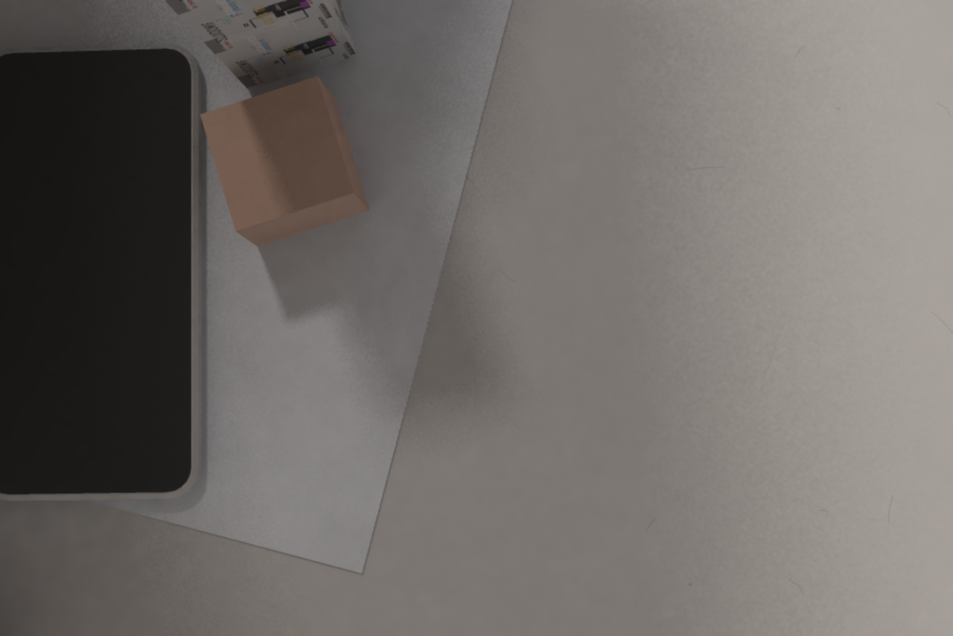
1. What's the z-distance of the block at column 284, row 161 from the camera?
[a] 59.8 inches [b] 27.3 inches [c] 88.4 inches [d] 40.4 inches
b
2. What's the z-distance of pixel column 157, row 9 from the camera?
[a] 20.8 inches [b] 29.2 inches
b
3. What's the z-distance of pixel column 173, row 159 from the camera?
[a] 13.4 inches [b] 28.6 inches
b
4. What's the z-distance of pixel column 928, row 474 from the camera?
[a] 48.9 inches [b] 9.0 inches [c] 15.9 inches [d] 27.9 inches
d
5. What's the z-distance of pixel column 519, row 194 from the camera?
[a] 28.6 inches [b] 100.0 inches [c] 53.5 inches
a
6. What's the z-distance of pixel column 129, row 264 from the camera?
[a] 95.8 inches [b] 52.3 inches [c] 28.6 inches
c
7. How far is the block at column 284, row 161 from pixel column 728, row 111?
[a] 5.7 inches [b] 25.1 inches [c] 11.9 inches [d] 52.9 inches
a
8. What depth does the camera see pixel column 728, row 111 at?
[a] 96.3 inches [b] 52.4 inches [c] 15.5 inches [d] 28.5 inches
d
